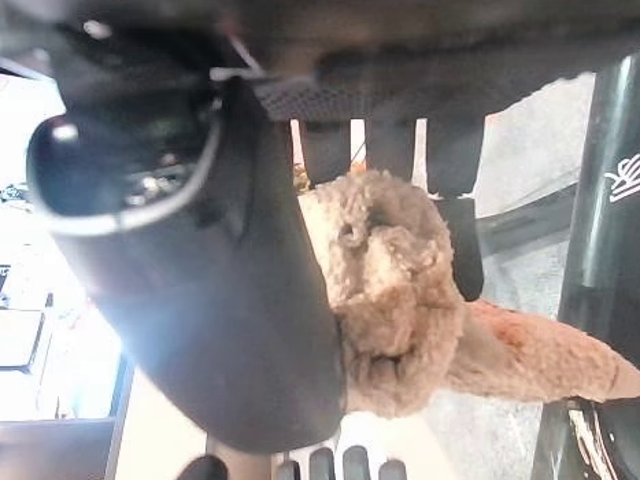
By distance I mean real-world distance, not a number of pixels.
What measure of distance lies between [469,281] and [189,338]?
8.1cm

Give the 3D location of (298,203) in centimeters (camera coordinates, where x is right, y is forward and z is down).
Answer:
(-0.4, 7.2, -0.6)

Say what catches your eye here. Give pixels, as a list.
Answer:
- cloth (385,295)

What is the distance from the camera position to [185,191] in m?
0.054

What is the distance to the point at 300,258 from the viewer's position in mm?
72

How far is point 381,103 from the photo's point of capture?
7.6 cm

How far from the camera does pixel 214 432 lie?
0.087 meters

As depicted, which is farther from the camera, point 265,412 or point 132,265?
point 265,412

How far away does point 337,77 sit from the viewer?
0.194ft

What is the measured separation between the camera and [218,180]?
2.17 inches

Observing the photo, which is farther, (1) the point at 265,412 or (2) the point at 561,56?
(1) the point at 265,412

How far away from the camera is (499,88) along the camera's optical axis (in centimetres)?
6.4

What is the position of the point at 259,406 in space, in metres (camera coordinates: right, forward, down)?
(-0.012, 0.082, 0.032)

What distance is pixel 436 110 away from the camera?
7.7 centimetres

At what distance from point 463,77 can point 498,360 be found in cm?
9.1

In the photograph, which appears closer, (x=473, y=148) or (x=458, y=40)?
(x=458, y=40)

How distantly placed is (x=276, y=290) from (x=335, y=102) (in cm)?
3.5

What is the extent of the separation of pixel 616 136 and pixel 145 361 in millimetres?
304
